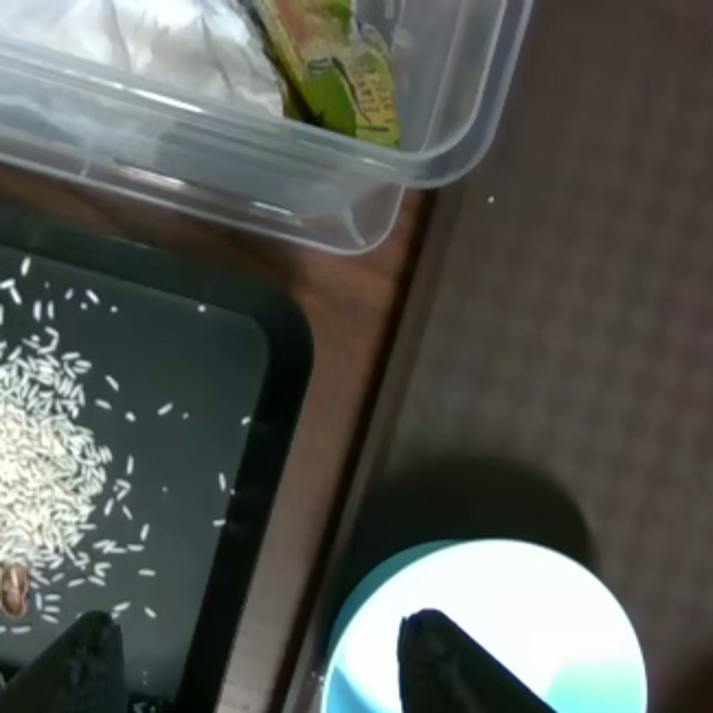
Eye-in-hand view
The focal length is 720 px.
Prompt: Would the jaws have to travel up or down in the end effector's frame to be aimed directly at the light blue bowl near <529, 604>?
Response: Down.

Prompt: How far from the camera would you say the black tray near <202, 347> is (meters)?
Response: 0.282 metres.

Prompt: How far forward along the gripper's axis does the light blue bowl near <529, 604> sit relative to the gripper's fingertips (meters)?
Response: 0.150 metres.

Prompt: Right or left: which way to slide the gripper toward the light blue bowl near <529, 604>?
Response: Right.

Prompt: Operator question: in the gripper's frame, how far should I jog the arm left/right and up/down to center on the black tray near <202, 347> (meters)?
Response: Left by 0.020 metres, down by 0.035 metres.

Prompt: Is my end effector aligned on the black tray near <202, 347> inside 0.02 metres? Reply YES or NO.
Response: NO.

